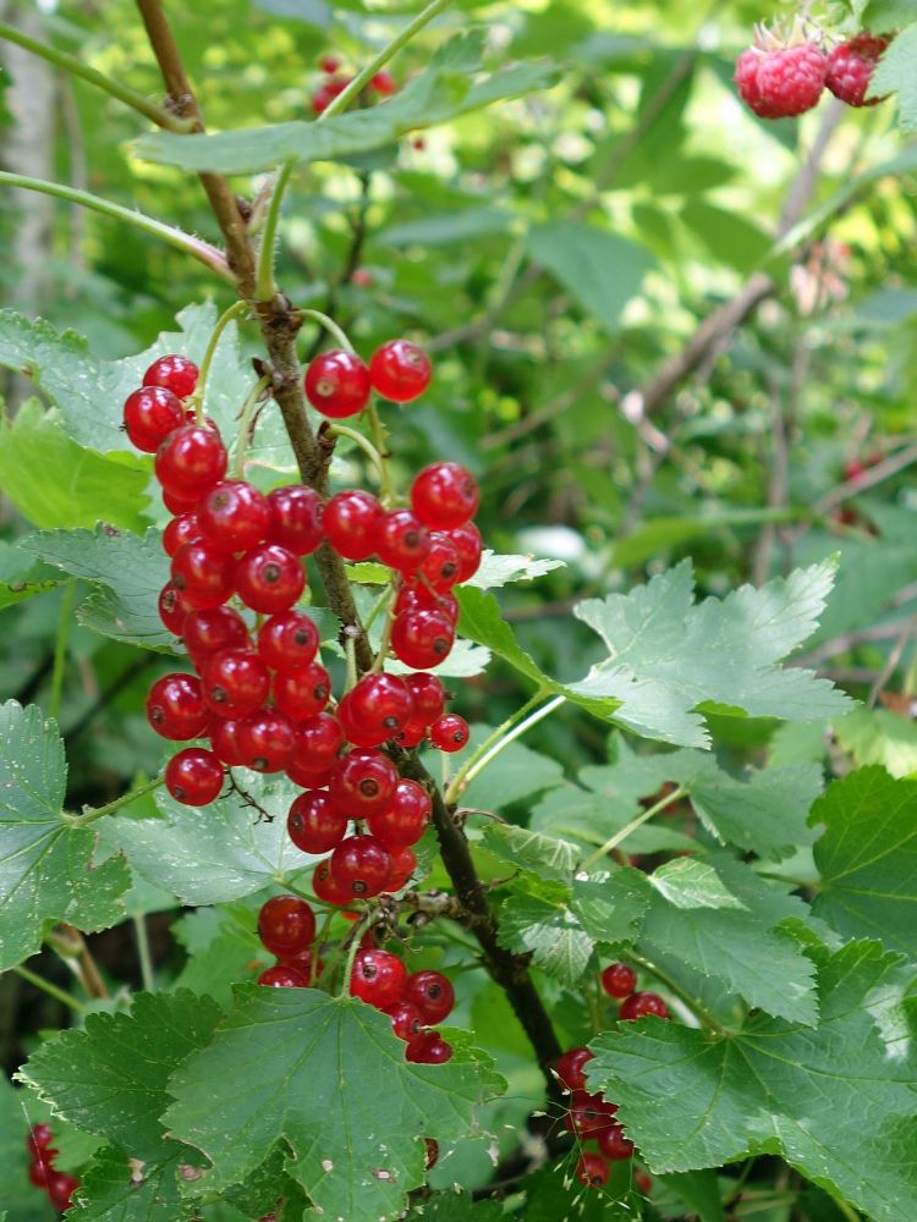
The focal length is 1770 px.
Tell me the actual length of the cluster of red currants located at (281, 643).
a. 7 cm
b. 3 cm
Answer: a
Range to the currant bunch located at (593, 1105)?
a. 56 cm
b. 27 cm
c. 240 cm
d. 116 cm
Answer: b
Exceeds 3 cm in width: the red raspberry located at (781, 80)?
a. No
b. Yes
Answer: a
